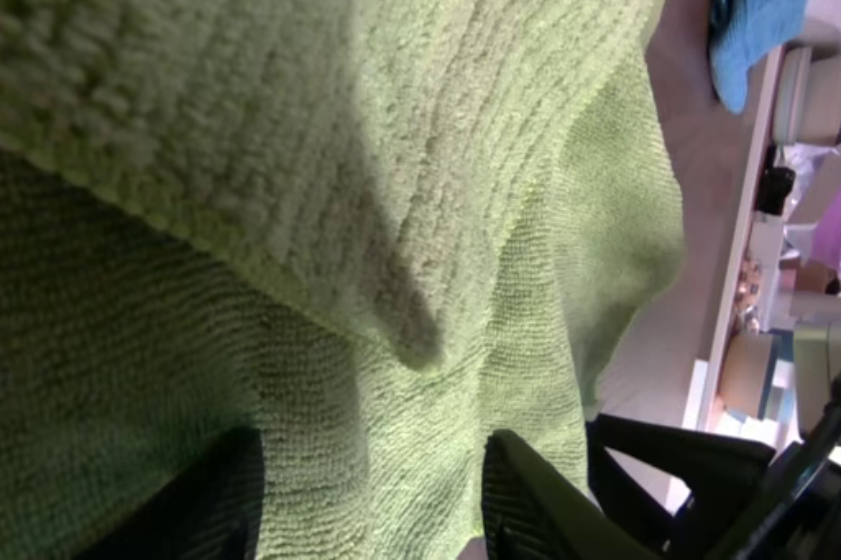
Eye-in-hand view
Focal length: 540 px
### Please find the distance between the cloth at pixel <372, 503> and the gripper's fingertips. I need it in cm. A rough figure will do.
Approximately 3 centimeters.

